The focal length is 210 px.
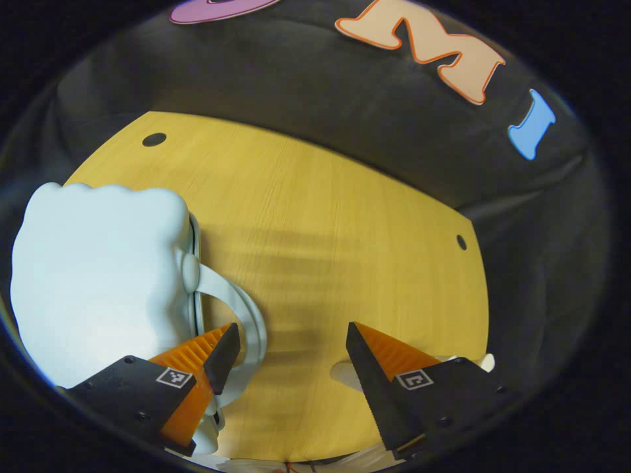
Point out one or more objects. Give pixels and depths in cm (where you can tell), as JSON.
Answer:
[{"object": "pale blue suitcase", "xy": [100, 269]}, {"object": "whitish tube", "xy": [344, 373], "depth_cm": 18.4}]

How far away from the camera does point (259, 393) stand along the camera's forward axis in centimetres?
16.9

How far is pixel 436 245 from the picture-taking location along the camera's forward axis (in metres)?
0.416

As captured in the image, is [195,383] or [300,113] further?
[300,113]

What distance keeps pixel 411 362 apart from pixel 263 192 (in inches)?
11.86

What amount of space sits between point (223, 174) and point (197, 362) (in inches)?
11.78

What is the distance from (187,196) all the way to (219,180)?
0.185 ft

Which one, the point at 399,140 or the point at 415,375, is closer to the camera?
the point at 415,375

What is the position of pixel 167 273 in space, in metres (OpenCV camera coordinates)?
(-0.097, 0.028, 0.113)

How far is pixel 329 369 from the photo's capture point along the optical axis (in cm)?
21.4

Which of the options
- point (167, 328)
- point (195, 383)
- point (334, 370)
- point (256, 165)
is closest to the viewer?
point (195, 383)

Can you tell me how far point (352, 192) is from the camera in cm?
38.3

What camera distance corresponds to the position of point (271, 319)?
22.3 cm

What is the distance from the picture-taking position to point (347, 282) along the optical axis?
0.286m

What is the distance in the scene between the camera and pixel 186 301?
131 millimetres

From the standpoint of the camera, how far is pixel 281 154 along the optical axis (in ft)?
1.193

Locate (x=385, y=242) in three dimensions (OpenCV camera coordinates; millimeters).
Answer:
(122, 11, 352)

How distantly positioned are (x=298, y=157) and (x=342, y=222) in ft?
0.553
